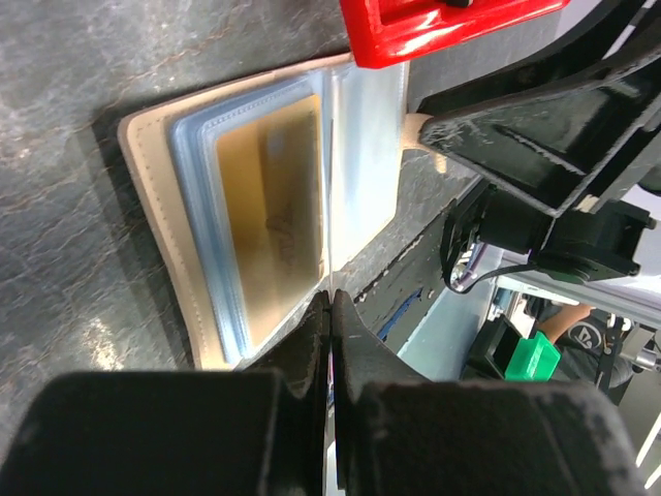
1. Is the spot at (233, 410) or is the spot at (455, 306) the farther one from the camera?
The spot at (455, 306)
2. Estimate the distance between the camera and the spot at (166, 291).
0.130 metres
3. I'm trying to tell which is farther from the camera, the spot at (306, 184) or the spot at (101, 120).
The spot at (306, 184)
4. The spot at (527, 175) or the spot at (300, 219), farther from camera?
The spot at (527, 175)
